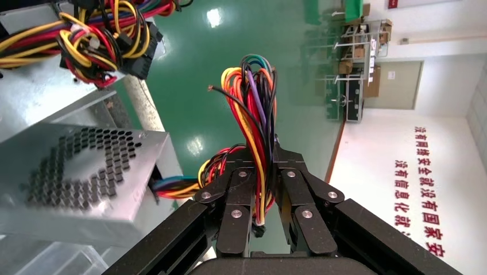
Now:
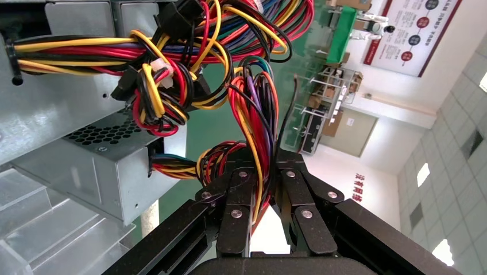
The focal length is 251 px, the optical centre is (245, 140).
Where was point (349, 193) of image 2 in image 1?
[411, 151]
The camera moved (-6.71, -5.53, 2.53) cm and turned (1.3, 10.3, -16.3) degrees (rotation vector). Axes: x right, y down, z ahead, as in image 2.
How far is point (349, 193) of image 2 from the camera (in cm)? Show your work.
In image 1: (411, 151)
Lens distortion: small
Corrected for the turn = (411, 151) rotated by (-1.3, -10.3, 16.3) degrees = (344, 192)
Parallax in x = 344 - 349 = -5 px, too small to triangulate
Depth by eye ≈ 649.7 cm
